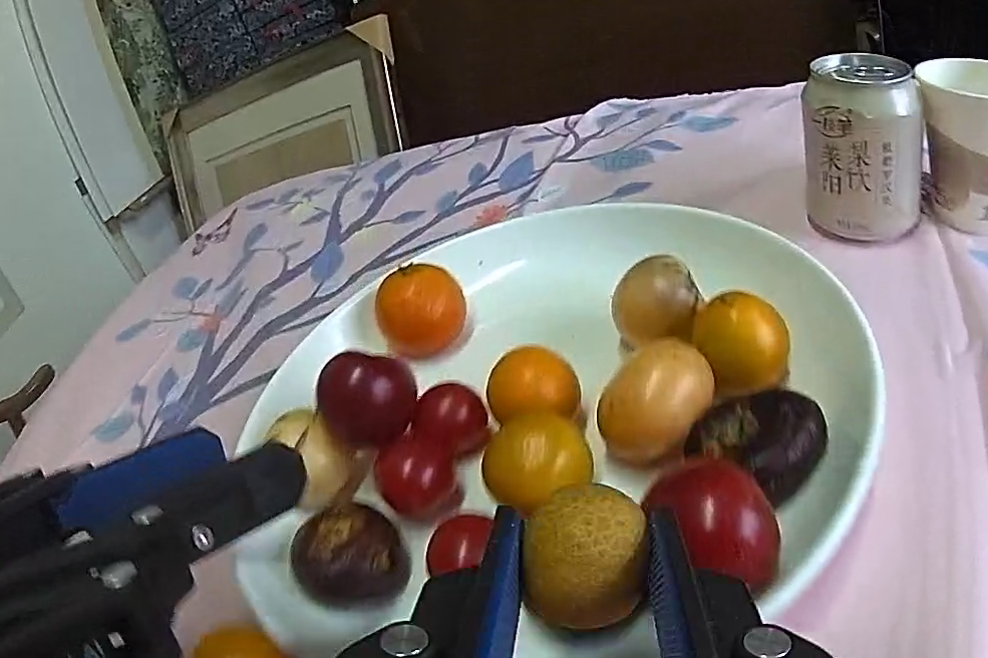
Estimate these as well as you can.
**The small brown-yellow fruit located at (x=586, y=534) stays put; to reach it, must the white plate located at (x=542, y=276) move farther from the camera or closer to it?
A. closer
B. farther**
A

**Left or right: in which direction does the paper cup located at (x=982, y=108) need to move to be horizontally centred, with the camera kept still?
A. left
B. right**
A

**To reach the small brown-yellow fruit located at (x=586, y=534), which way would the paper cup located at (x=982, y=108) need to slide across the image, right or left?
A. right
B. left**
B

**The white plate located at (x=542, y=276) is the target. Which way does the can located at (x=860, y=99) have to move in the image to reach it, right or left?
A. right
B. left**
B

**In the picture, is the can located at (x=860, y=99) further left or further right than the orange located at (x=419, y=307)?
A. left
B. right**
B

